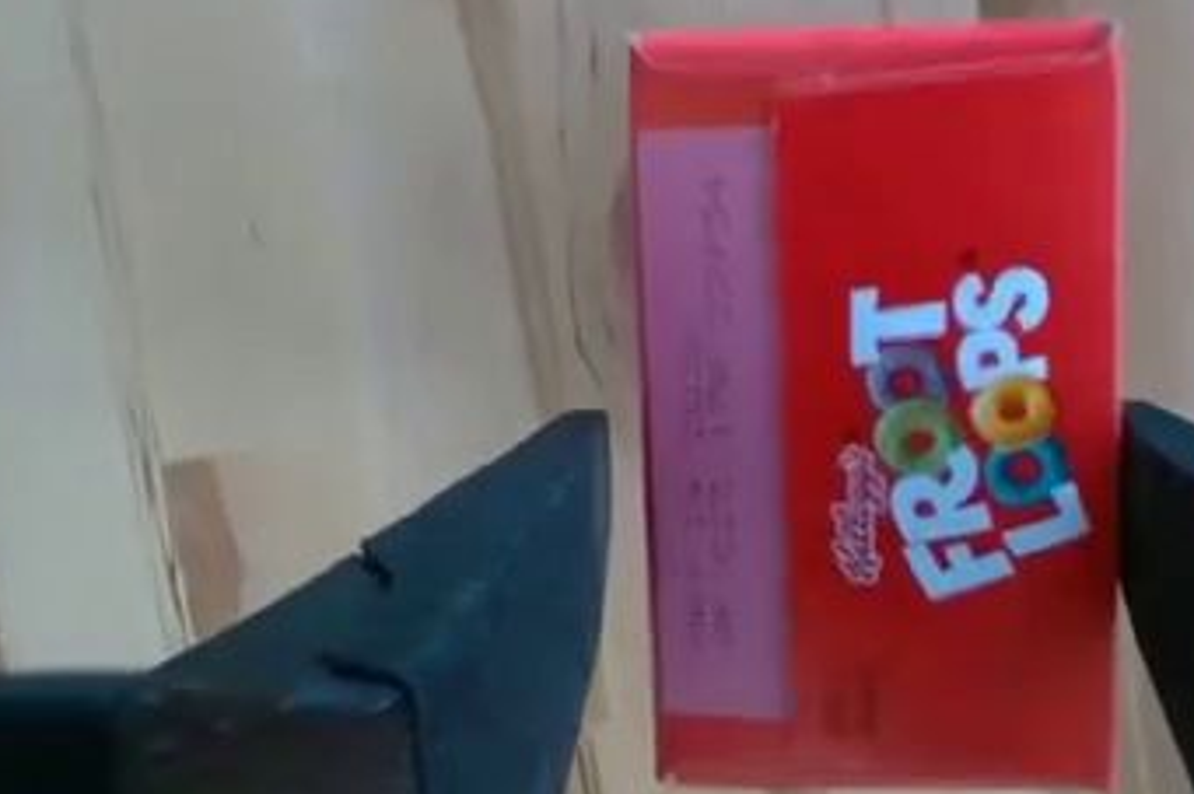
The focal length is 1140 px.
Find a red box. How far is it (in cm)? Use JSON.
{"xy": [873, 397], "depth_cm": 9.9}
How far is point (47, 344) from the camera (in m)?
0.236
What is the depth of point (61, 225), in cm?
23.2
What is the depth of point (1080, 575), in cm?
10.0
